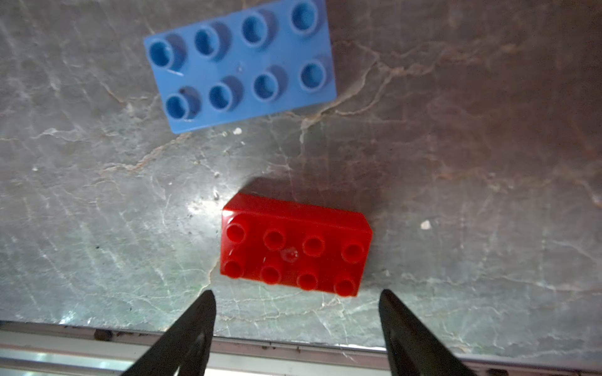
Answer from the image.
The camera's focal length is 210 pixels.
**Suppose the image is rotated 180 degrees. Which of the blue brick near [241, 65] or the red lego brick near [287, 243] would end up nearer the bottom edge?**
the blue brick

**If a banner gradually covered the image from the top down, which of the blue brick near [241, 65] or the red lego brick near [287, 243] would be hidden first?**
the blue brick

